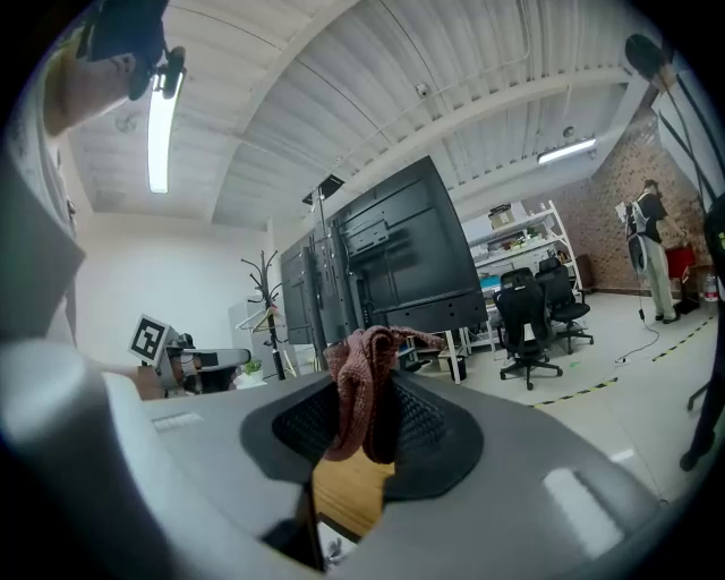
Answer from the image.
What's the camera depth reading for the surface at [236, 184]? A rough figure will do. 168 cm
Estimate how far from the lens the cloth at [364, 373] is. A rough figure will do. 9 cm
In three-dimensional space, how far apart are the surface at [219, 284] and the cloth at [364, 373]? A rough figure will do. 269 cm
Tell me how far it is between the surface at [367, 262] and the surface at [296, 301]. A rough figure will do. 61 cm
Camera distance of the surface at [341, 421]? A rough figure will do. 9 cm
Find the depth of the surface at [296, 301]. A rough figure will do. 109 cm
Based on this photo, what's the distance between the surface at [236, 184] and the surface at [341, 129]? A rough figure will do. 145 cm
